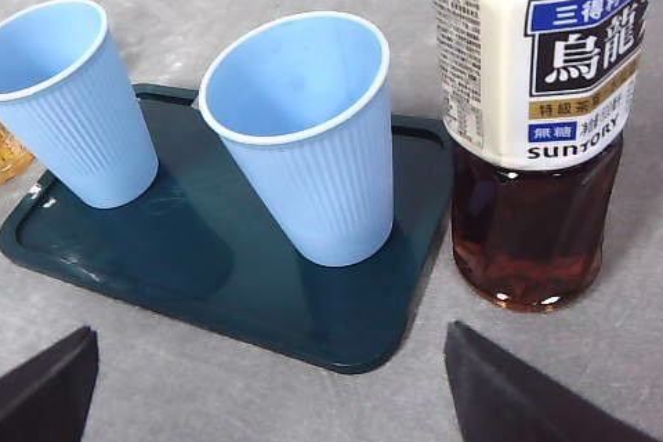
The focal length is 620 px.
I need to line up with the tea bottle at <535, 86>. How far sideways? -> Right: 8 centimetres
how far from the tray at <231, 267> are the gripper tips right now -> About 22 centimetres
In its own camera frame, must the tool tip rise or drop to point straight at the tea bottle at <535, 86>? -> Up
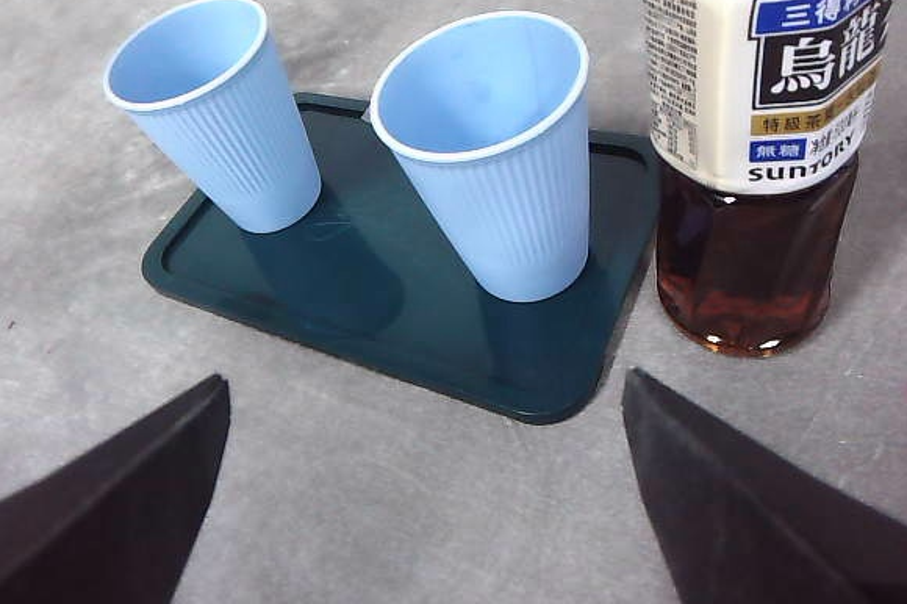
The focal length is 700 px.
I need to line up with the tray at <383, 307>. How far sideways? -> Left: 2 centimetres
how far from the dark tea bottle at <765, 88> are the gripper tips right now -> About 12 centimetres
